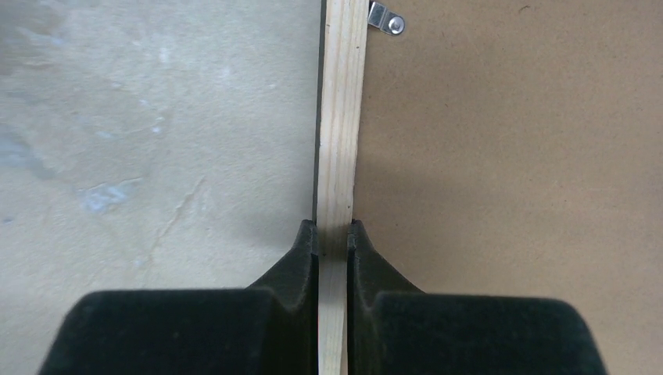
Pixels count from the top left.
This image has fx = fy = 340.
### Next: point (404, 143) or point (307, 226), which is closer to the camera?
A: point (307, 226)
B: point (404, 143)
A: point (307, 226)

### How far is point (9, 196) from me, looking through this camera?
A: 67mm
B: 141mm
B: 141mm

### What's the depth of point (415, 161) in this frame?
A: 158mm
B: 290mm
A: 158mm

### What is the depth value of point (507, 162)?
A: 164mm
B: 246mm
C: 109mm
A: 164mm

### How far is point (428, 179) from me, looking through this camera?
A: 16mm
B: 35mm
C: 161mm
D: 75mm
C: 161mm

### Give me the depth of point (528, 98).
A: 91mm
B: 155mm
B: 155mm

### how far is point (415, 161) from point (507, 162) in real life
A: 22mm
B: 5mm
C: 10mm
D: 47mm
D: 47mm

